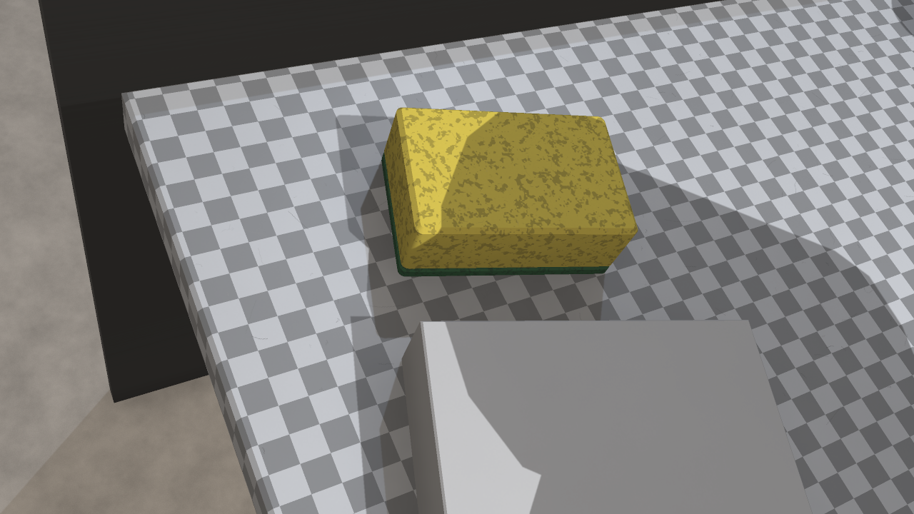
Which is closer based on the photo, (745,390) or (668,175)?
(745,390)

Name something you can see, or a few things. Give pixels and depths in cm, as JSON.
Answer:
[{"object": "sponge", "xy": [503, 193], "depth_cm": 36.8}]

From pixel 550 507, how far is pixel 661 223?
18.1cm

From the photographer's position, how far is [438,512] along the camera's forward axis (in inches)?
11.85

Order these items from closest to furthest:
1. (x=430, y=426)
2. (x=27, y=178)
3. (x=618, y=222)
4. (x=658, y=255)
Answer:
(x=430, y=426), (x=618, y=222), (x=658, y=255), (x=27, y=178)

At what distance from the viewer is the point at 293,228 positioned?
377 mm

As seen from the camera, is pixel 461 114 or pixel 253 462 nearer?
pixel 253 462

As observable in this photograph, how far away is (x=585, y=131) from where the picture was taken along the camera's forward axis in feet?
1.311

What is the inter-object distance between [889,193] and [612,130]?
0.167 meters

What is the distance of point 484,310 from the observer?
38.1 cm

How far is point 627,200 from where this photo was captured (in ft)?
1.261

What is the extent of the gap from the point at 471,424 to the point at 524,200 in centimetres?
10.4

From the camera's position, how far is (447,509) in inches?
11.57

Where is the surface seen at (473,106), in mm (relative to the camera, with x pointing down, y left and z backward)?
(-77, -8, -441)

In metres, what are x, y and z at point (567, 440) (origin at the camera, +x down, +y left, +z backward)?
(0.067, -0.040, -0.319)

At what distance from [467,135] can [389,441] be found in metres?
0.135

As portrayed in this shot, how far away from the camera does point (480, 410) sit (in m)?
0.316

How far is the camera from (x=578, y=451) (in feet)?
1.042
